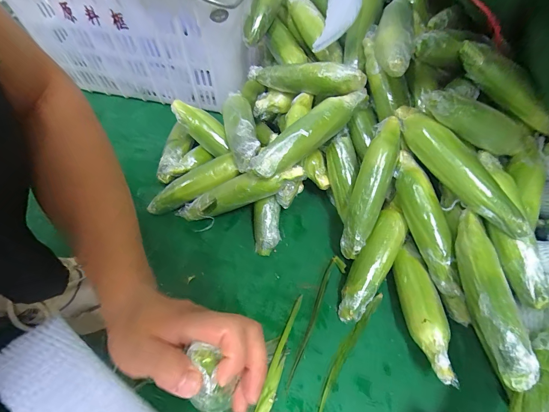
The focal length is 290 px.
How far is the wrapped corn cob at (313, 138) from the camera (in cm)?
48.5
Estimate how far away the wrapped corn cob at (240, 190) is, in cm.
51.7
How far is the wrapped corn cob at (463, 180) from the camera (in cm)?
44.4
